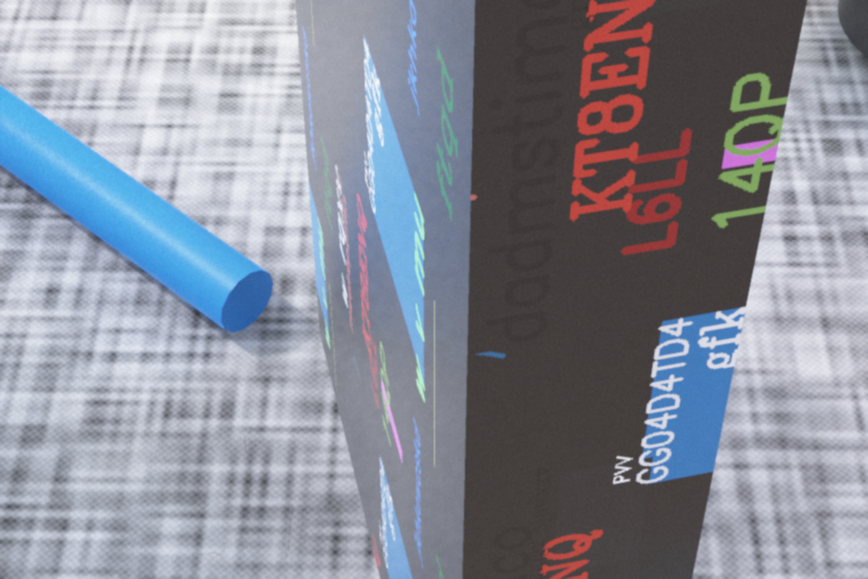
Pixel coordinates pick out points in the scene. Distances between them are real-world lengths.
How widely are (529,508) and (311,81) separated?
0.186m

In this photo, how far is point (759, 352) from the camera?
59.1 cm

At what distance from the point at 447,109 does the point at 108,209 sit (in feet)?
1.146

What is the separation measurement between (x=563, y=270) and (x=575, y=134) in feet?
0.101

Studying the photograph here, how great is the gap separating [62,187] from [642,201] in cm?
37.9

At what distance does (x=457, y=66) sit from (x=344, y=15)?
0.425ft

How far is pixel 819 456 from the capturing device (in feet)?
1.838

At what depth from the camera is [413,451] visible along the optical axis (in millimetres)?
395

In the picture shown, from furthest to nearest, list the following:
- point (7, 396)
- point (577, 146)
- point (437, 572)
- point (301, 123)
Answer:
point (301, 123) → point (7, 396) → point (437, 572) → point (577, 146)

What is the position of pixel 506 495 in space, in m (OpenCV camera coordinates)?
(0.014, 0.040, 0.333)

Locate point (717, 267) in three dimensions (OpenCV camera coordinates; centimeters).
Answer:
(5.0, -0.4, 29.7)

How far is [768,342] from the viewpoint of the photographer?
0.595 m

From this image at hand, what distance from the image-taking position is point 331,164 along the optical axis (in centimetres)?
46.7

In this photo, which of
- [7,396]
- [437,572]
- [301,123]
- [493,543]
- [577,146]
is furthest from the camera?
[301,123]

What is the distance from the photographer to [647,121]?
0.268 m

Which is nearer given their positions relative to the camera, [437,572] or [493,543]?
[493,543]

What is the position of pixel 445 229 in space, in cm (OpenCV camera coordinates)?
(0.2, -1.1, 30.0)

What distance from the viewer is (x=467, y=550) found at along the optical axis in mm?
344

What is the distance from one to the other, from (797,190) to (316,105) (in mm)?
239

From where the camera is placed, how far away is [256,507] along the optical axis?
1.792 feet

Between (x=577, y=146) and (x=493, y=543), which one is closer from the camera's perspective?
(x=577, y=146)

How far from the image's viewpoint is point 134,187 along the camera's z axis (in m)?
0.612

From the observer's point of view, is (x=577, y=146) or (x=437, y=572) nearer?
(x=577, y=146)
